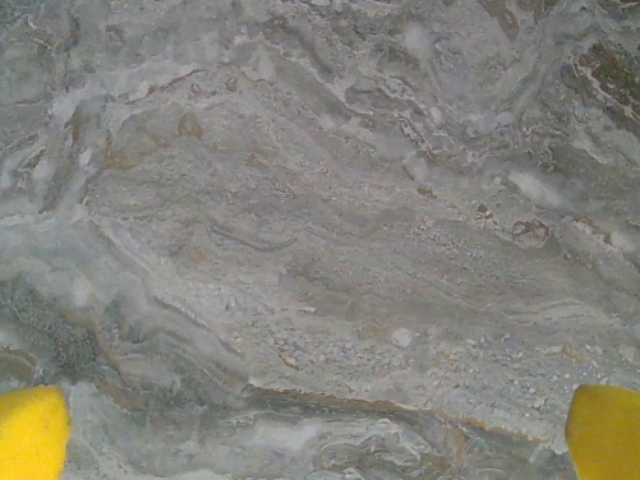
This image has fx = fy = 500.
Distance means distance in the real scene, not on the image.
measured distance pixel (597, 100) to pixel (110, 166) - 28.4 cm.
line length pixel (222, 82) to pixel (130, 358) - 16.2 cm.
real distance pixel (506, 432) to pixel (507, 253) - 9.7 cm.
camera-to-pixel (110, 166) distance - 27.9 cm.
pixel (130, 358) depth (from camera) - 27.0 cm.
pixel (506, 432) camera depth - 27.3 cm.
